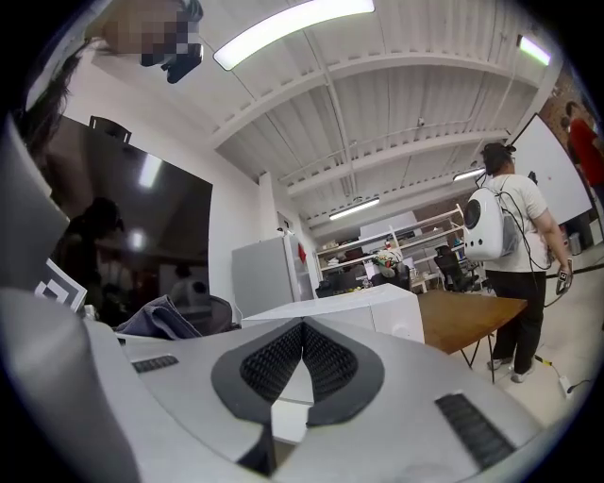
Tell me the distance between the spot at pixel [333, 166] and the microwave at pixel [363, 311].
Approx. 2.61 meters.
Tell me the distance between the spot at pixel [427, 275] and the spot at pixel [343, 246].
Approx. 2.13 meters.
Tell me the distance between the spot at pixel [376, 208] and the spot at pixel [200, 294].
Approx. 4.34 meters.
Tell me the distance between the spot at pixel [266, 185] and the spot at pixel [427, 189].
Approx. 4.28 meters.
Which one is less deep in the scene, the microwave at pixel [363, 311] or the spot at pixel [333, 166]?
The microwave at pixel [363, 311].
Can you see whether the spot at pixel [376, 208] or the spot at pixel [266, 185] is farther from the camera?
The spot at pixel [376, 208].
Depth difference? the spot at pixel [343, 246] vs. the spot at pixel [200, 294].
Approx. 2.99 meters.
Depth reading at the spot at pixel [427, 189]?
Approx. 3.13 meters.
